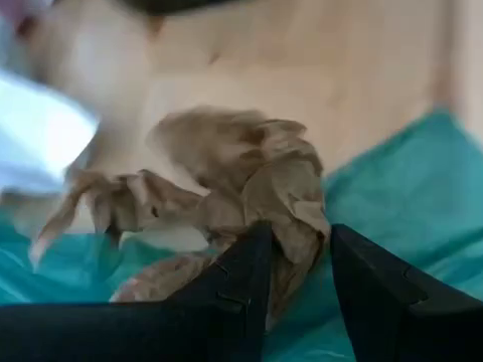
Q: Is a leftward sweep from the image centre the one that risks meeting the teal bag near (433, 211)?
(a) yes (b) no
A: (b)
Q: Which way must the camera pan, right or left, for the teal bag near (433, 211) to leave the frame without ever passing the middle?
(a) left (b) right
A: (a)
